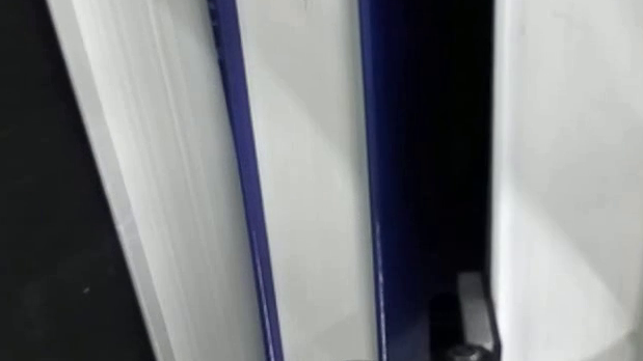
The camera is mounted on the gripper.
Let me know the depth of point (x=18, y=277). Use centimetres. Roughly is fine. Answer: Close to 19 centimetres.
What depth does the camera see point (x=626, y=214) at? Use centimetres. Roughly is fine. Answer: 13 centimetres from the camera.
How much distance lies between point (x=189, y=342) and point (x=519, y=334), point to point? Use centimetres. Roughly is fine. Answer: roughly 12 centimetres
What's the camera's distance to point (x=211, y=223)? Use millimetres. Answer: Point (x=211, y=223) sits about 208 millimetres away.
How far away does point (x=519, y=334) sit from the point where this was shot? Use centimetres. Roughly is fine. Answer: Point (x=519, y=334) sits about 15 centimetres away.
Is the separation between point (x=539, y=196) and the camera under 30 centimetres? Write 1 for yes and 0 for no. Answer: 1
